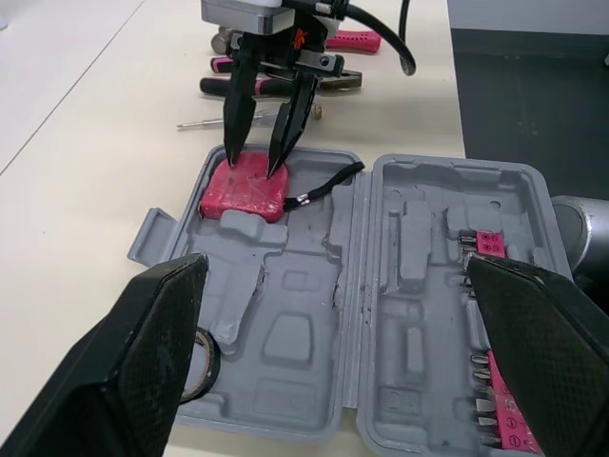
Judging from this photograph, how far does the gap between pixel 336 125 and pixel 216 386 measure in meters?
0.235

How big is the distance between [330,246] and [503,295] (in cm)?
16.6

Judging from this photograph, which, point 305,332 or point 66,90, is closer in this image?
point 305,332

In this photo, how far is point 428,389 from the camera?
0.200 meters

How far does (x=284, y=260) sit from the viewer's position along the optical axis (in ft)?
0.817

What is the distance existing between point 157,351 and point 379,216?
0.198m

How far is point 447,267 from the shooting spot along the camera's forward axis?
23.9cm

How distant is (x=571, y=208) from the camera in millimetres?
320

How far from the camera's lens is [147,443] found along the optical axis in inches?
2.52

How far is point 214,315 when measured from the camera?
0.227 metres

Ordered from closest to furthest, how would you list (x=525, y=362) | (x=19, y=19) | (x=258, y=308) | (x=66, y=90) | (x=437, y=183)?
(x=525, y=362), (x=258, y=308), (x=437, y=183), (x=66, y=90), (x=19, y=19)

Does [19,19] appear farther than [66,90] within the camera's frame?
Yes

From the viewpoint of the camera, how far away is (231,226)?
0.260 m

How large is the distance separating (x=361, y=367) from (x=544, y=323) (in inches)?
5.53

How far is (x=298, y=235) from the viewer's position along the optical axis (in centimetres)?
26.0

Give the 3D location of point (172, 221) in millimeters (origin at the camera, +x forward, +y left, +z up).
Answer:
(257, 91, 6)

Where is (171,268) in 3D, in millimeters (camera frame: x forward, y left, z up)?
(80, 29, -8)

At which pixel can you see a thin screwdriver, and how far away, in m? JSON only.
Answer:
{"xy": [211, 123], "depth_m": 0.343}
